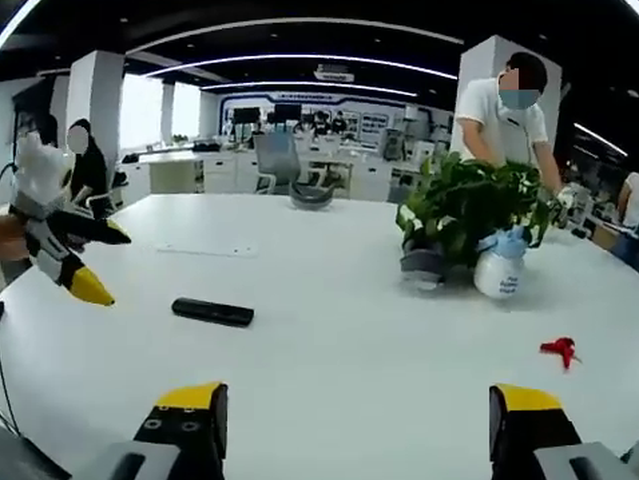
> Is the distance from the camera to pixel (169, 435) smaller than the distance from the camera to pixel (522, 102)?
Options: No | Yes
Yes
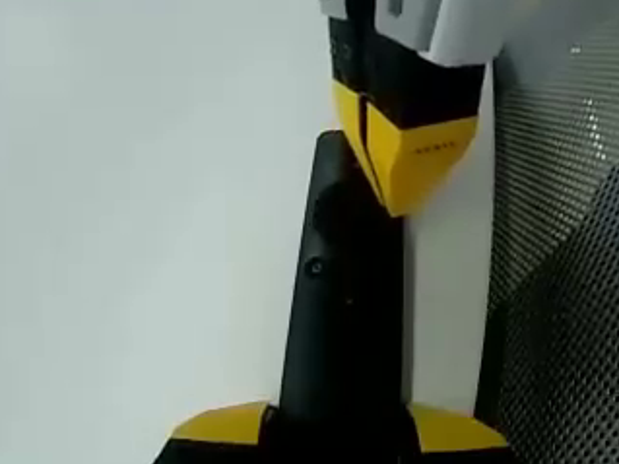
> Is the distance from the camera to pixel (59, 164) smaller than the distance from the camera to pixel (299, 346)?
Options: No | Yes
No
